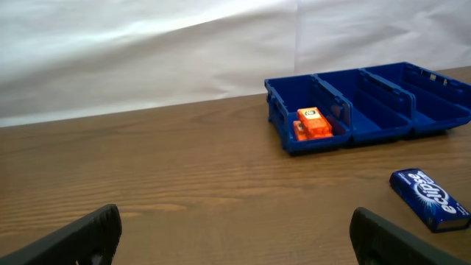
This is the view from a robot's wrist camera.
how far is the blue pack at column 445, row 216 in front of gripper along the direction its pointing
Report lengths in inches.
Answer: 5.0 in.
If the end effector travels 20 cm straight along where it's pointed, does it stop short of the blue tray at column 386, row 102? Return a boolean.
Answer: True
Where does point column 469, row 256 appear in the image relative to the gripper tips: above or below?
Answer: Below.
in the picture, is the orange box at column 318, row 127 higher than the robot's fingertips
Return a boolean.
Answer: True.
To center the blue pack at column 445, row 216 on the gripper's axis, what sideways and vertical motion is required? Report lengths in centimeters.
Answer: Right by 21.8 cm / down by 11.5 cm.
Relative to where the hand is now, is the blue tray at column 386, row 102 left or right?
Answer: Right.
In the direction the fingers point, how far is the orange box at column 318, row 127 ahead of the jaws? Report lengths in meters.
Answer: 0.282 m.
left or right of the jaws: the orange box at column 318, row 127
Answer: Right.
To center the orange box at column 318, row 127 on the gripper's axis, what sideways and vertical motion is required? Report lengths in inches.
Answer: Right by 4.8 in / down by 3.5 in.
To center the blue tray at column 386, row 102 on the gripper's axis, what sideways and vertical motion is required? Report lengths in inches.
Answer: Right by 9.7 in / down by 2.4 in.
